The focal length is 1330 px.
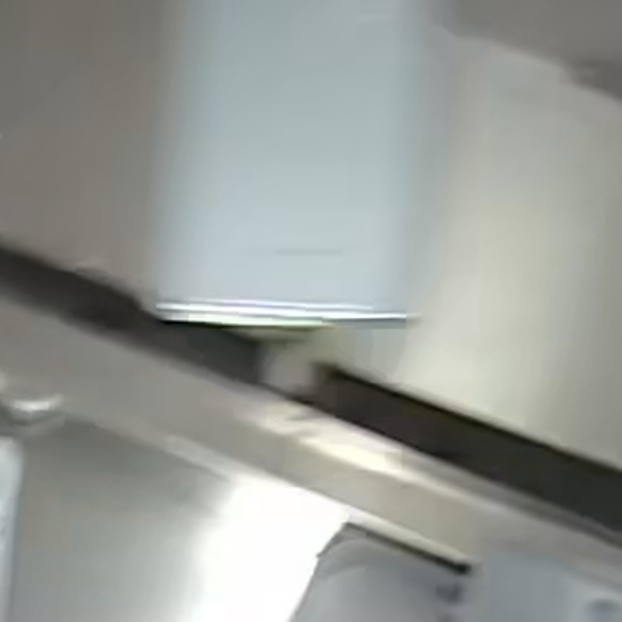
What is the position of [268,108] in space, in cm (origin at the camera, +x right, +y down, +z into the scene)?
(-1.3, -6.2, 41.3)

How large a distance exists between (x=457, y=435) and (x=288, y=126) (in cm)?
30.4

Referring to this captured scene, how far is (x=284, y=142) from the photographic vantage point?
1.350 ft

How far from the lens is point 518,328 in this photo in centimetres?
75.3

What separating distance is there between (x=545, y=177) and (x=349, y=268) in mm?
354

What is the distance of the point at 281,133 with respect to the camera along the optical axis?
1.351ft

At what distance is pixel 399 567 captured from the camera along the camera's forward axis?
55.4 cm

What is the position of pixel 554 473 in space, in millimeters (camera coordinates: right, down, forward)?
(118, 79, 656)

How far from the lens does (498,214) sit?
75.1cm

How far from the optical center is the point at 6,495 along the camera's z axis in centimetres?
66.6

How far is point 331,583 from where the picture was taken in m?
0.548

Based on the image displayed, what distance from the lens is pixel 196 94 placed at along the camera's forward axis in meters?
0.413

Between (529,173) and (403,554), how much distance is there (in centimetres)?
26.4

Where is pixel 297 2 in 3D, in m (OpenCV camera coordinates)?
(-0.004, -0.096, 0.419)

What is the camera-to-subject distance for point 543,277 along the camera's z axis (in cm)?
74.4
